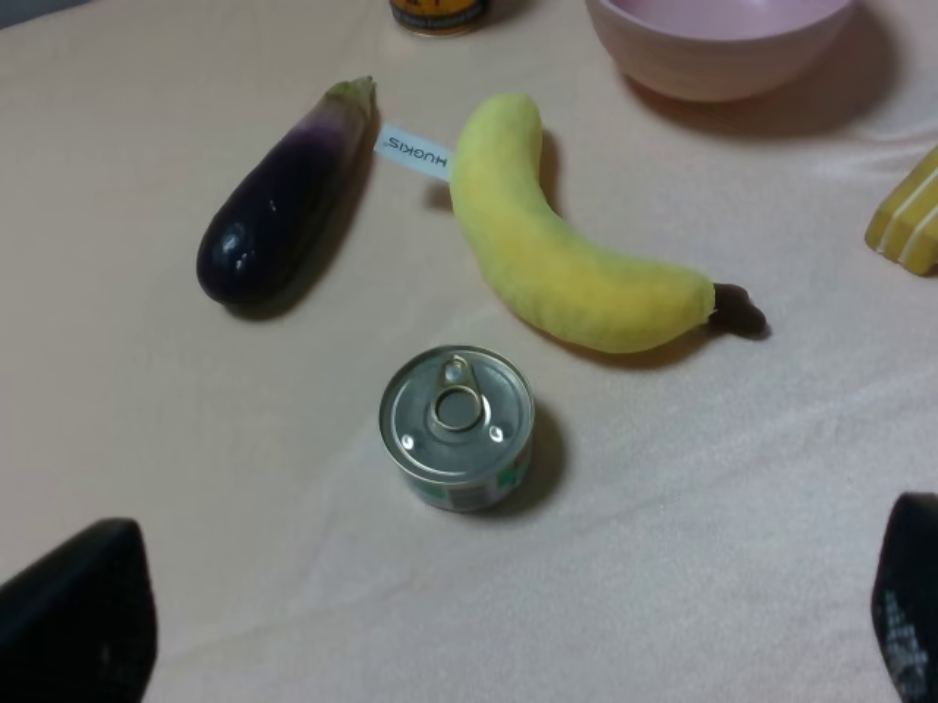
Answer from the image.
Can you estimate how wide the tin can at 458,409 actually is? 60 mm
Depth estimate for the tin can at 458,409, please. 356 mm
